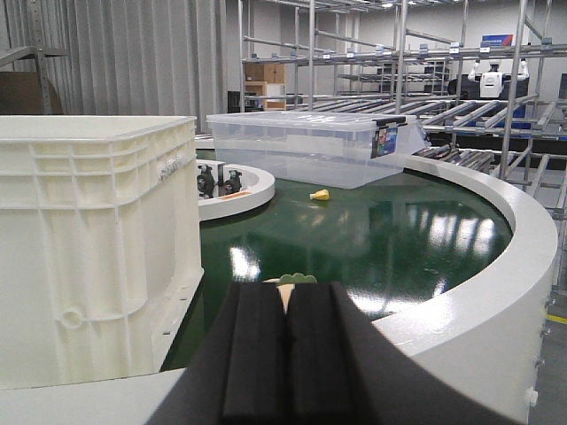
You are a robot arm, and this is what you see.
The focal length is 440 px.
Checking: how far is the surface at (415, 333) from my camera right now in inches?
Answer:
around 14.2 in
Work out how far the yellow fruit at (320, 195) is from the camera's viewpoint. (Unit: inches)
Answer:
around 41.1 in
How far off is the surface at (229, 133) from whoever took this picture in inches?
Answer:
around 57.4 in
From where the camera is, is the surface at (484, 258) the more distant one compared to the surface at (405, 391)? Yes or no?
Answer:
yes
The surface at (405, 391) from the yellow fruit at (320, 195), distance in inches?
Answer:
around 38.3 in
